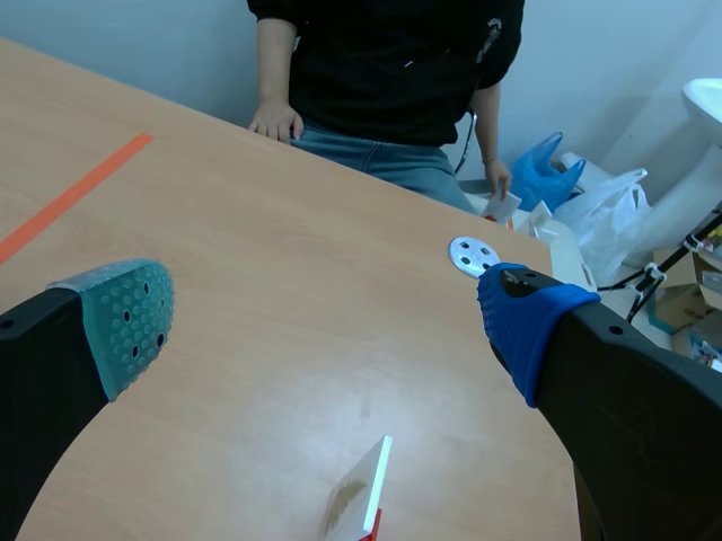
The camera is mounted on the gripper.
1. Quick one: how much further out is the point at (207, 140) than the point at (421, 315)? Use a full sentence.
With the point at (421, 315) set to zero depth, the point at (207, 140) sits at 10.4 cm.
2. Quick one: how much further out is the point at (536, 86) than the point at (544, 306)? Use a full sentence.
With the point at (544, 306) set to zero depth, the point at (536, 86) sits at 163.9 cm.
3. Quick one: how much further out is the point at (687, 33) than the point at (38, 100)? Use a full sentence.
With the point at (38, 100) set to zero depth, the point at (687, 33) sits at 118.2 cm.
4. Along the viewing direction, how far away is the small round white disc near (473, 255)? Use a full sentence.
The small round white disc near (473, 255) has a depth from the camera of 58.7 cm.
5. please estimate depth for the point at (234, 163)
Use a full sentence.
From the lens, the point at (234, 163) is about 58.5 cm away.
